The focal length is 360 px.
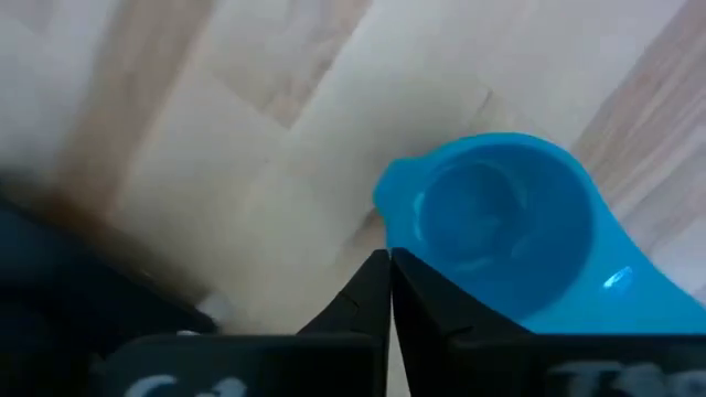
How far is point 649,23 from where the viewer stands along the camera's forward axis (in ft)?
0.40

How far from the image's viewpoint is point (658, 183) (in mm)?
138

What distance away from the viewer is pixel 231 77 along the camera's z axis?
129 mm

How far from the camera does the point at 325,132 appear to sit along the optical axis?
13.4 cm

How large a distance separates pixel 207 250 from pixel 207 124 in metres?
0.05

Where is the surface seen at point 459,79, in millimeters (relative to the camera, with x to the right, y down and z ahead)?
(37, -44, 129)

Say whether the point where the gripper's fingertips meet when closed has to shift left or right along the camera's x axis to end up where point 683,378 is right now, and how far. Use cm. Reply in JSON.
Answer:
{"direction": "right", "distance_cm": 2.3}

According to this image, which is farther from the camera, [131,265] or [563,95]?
[131,265]

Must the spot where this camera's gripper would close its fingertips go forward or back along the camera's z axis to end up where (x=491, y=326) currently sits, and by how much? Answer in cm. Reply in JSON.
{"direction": "back", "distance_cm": 4.9}

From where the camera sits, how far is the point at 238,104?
0.13 m

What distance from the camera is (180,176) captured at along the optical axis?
5.50 inches

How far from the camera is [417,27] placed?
0.12 metres

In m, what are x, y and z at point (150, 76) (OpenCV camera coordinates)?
(-0.075, -0.046, 0.129)

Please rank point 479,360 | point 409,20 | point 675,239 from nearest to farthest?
point 479,360 < point 409,20 < point 675,239

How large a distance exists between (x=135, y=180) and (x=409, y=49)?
0.383ft

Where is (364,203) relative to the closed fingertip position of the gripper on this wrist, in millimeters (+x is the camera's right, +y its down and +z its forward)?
(-7, -19, 32)

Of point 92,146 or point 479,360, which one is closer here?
point 479,360

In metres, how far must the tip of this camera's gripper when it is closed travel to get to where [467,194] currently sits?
0.05

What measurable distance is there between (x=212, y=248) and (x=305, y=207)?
4.3 cm

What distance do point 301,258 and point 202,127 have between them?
0.211 feet

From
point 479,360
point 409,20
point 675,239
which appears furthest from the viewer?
point 675,239

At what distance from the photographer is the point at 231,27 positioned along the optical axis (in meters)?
0.12

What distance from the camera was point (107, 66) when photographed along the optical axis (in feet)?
0.42

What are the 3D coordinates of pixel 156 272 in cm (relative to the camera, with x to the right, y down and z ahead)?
(-8.5, 3.0, 15.1)

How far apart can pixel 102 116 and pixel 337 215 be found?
0.317 feet
